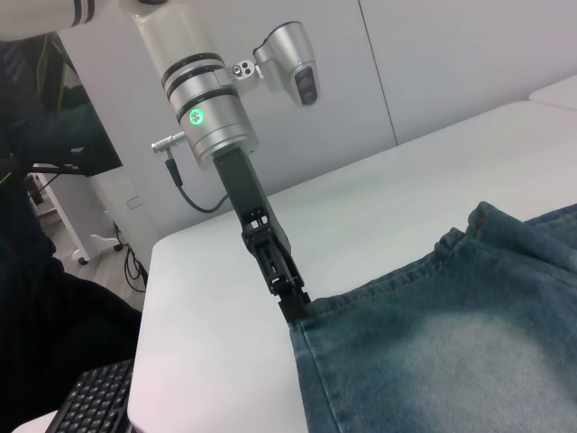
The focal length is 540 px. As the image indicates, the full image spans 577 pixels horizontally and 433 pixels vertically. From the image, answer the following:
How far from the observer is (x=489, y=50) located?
32.51 inches

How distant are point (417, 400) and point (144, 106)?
57.0cm

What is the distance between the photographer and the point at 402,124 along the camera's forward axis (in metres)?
0.851

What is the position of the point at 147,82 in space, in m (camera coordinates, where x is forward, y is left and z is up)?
(0.750, 0.201, 0.185)

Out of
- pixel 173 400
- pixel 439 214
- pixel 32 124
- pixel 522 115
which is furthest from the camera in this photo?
pixel 32 124

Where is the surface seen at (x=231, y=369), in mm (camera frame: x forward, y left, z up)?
(453, 52, -126)

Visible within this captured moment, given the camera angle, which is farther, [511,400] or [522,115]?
[522,115]

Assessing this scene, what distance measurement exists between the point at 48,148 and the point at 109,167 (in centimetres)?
16.4

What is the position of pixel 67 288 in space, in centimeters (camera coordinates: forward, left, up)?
(114.9, 47.4, -14.7)

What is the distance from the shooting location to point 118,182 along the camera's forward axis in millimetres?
1568

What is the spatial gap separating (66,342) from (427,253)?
0.831 meters

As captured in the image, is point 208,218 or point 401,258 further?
point 208,218

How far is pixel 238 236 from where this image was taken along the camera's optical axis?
716mm

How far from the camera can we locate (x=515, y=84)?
0.855m

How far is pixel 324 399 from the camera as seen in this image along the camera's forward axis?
1.247 feet

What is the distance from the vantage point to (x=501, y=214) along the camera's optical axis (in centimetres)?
44.0

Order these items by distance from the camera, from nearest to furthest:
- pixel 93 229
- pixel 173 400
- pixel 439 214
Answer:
pixel 173 400 → pixel 439 214 → pixel 93 229

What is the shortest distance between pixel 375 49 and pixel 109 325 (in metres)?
0.798

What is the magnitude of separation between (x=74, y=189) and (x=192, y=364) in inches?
113.23

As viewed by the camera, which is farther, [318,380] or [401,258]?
[401,258]

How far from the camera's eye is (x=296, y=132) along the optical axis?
2.707ft

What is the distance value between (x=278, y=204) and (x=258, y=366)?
363 mm

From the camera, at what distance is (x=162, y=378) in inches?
18.74
